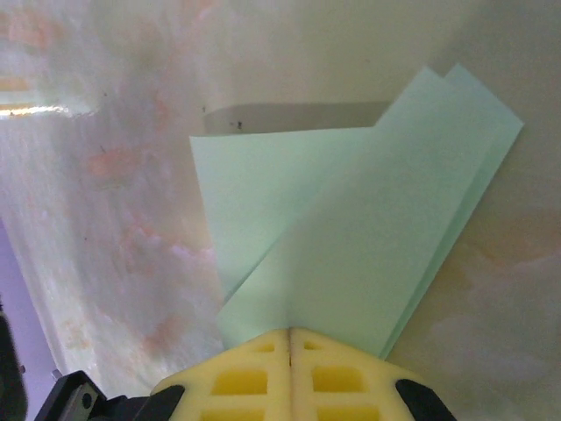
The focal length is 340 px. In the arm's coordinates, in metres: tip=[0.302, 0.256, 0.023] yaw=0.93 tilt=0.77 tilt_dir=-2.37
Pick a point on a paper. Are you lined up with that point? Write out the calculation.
Paper: pixel (347, 275)
Spot straight below the gripper: (314, 326)
Gap right in the picture ≈ 0.013 m
Gap up in the picture ≈ 0.023 m
Picture right, in the arm's axes = (cos(yaw), sin(yaw)) = (cos(0.93), sin(0.93)) = (0.598, 0.802)
Picture up, in the arm's axes = (-sin(yaw), cos(yaw)) = (-0.802, 0.598)
Move = gap right × picture right + gap up × picture up = 0.013 × (0.598, 0.802) + 0.023 × (-0.802, 0.598) = (-0.011, 0.024) m
New position = tip + move = (0.302, 0.256) + (-0.011, 0.024) = (0.291, 0.280) m
Length of the move = √((-0.011)² + 0.024²) = 0.026 m
Lined up (within 0.02 m)? 0.026 ≥ 0.02, so no
